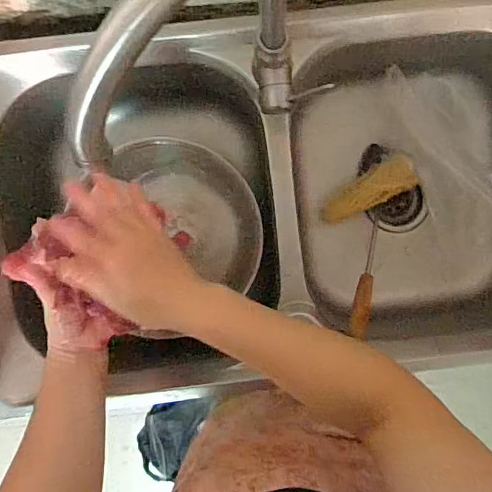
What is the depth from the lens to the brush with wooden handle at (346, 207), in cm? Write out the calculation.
Opposite edges: (410, 159), (348, 334)
True size across the line of sight ≈ 27.1 cm
Apparent size = √((410 − 348)² + (334 − 159)²) = 186 px
Focal length ≈ 460 px
Distance from the camera = focal length × true size / apparent size = 460 × 27.1 / 186 = 67.0 cm
